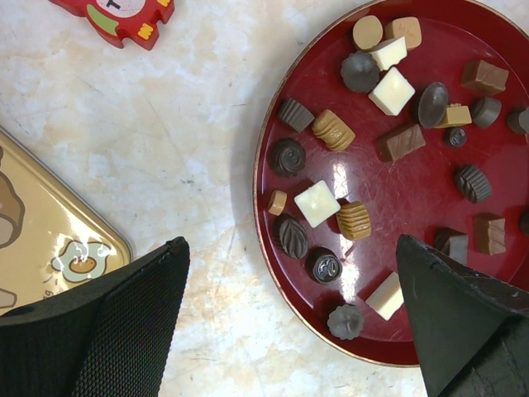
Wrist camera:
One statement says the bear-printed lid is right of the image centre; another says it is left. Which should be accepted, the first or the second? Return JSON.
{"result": "the second"}

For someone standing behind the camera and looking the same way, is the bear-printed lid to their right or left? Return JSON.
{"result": "left"}

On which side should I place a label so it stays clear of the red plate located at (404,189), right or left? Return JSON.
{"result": "left"}

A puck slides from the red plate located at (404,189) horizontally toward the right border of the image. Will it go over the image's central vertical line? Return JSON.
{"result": "no"}

